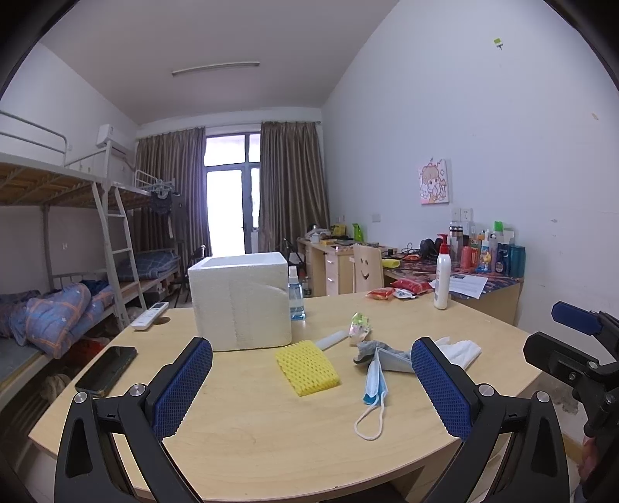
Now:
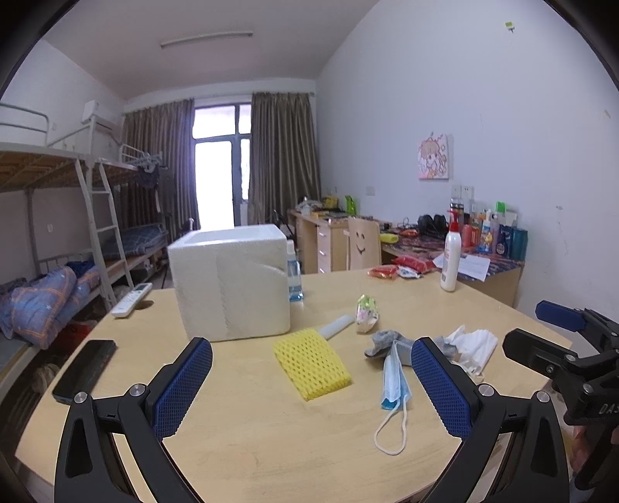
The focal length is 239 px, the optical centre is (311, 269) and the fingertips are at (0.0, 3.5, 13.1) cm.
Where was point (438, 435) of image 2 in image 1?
[413, 426]
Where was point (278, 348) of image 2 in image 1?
[280, 356]
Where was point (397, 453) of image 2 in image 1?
[373, 439]
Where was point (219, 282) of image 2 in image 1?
[229, 299]
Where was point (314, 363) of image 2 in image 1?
[308, 367]
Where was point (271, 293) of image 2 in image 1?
[274, 310]
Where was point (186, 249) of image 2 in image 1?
[202, 271]
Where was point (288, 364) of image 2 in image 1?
[287, 368]
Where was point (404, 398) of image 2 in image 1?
[382, 394]
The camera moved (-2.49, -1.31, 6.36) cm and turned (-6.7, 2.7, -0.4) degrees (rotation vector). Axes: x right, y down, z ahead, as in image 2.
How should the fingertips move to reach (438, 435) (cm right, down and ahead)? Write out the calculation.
Same point in image 1: (413, 426)
Lens distortion: too large to triangulate
Depth by eye ≈ 17.2 cm
Right of the camera ≈ 13.0 cm
Down from the camera ≈ 16.8 cm
Offset = (right, down, depth) - fingertips = (13.0, 16.8, 17.2) - (0.0, 3.5, 13.1) = (13.0, 13.3, 4.1) cm
Between the fingers? no
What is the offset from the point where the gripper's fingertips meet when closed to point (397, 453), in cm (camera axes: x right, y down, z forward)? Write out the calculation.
Same point in image 1: (373, 439)
Lens distortion: too large to triangulate
Depth by eye ≈ 16.2 cm
Right of the camera ≈ 8.0 cm
Down from the camera ≈ 17.1 cm
Offset = (right, down, depth) - fingertips = (8.0, 17.1, 16.2) - (0.0, 3.5, 13.1) = (8.0, 13.6, 3.1) cm
Between the fingers? no
